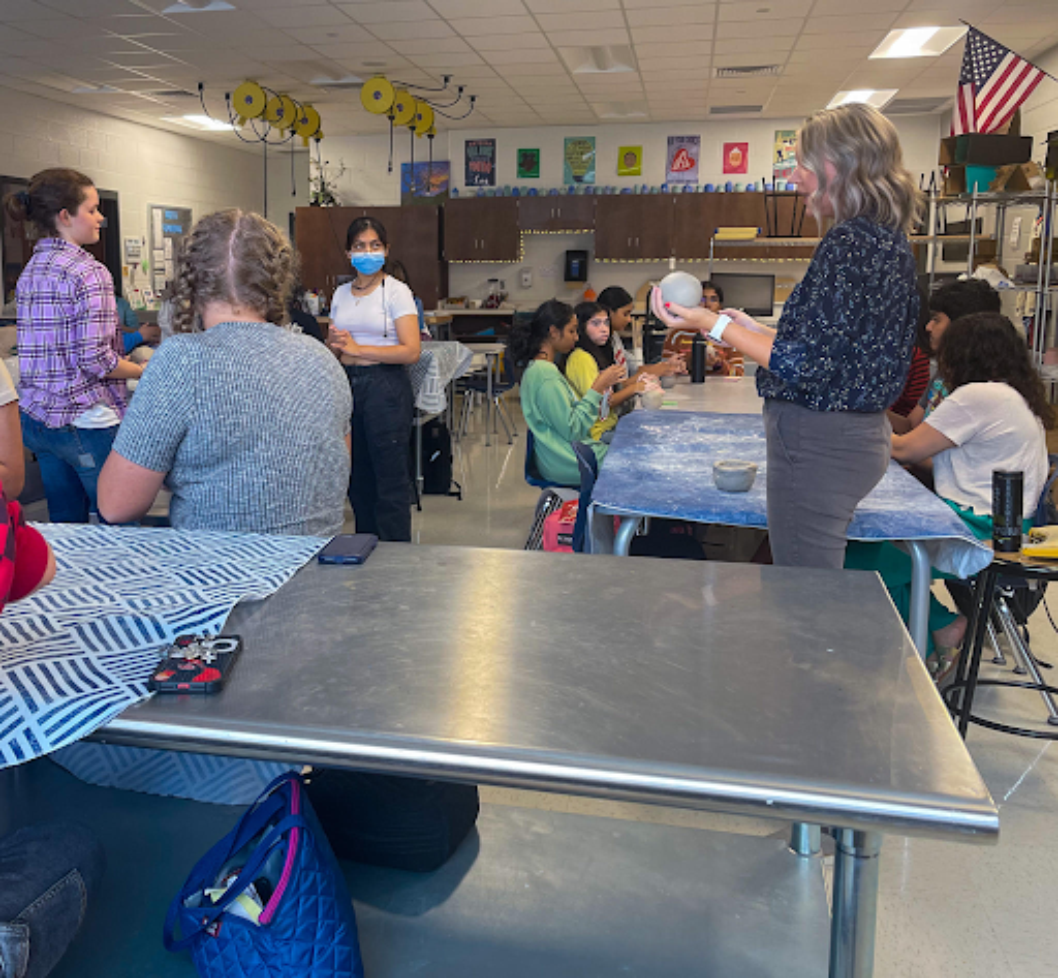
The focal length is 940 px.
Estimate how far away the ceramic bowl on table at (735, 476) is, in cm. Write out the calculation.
Opposite edges: (712, 476), (755, 476)
True size ~ 10.6 cm
Size in the image = 755 - 712 = 43 px
Depth = focal length * true size / size in the image = 940 * 10.6 / 43 = 231.7 cm
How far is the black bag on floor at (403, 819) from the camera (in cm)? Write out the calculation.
Opposite edges: (306, 790), (479, 811)
True size ~ 23.1 cm
Size in the image = sqrt((479 - 306)**2 + (811 - 790)**2) = 174 px
Depth = focal length * true size / size in the image = 940 * 23.1 / 174 = 124.8 cm
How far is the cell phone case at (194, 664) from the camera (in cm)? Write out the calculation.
Opposite edges: (148, 687), (241, 639)
True size ~ 10.6 cm
Size in the image = sqrt((241 - 148)**2 + (687 - 639)**2) = 105 px
Depth = focal length * true size / size in the image = 940 * 10.6 / 105 = 94.9 cm
